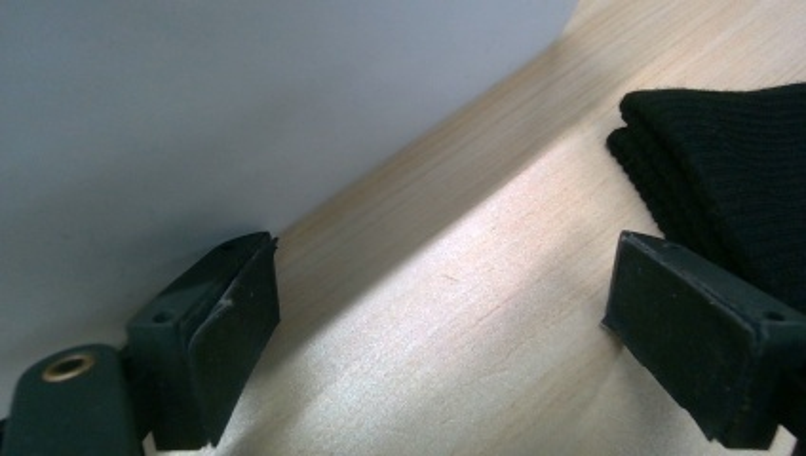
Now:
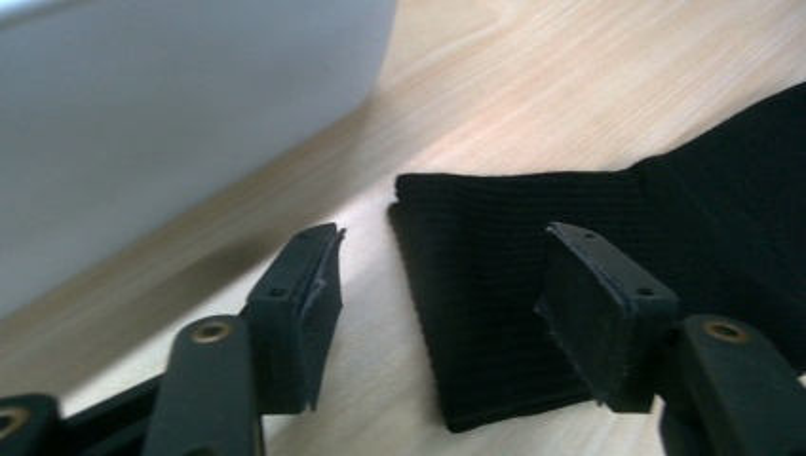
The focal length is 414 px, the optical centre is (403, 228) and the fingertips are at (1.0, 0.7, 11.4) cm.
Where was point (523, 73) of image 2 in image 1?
[714, 2]
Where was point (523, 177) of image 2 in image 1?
[765, 92]
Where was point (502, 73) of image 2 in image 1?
[692, 4]
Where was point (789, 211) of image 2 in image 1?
out of view
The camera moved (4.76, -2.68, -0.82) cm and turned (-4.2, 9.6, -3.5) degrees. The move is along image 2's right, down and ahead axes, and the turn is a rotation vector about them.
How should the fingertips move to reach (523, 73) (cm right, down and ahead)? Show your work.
Same point in image 1: (714, 2)
Lens distortion: small
With the camera's turn undone = (714, 2) rotated by (4.2, -9.6, 3.5) degrees = (639, 4)
Parallax in x = 639 - 523 = 116 px
Pixels from centre = 639 - 403 = 236 px
Depth = (focal length * move right - pixels from centre * move ahead) / parallax = (414 * 4.76 - 236 * (-0.82)) / 116 = (1970.64 - (-193.52)) / 116 = 2164.16 / 116 = 18.7 cm
Right of the camera = (x - centre x) * depth / focal length = (523 - 403) * 18.7 / 414 = 5.4 cm
Down from the camera = (y - centre y) * depth / focal length = (73 - 228) * 18.7 / 414 = -7.0 cm
From the fingertips = (right, down, depth) - fingertips = (5.4, -7.0, 18.7) - (1.0, 0.7, 11.4) = (4.4, -7.7, 7.3) cm
Between the fingers? no
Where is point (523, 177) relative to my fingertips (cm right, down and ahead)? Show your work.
Same point in image 1: (765, 92)
Lens distortion: small
With the camera's turn undone = (765, 92) rotated by (4.2, -9.6, 3.5) degrees = (671, 95)
Parallax in x = 671 - 523 = 148 px
Pixels from centre = 671 - 403 = 268 px
Depth = (focal length * move right - pixels from centre * move ahead) / parallax = (414 * 4.76 - 268 * (-0.82)) / 148 = (1970.64 - (-219.76)) / 148 = 2190.4 / 148 = 14.8 cm
Right of the camera = (x - centre x) * depth / focal length = (523 - 403) * 14.8 / 414 = 4.3 cm
Down from the camera = (y - centre y) * depth / focal length = (177 - 228) * 14.8 / 414 = -1.8 cm
From the fingertips = (right, down, depth) - fingertips = (4.3, -1.8, 14.8) - (1.0, 0.7, 11.4) = (3.3, -2.5, 3.4) cm
Between the fingers? no
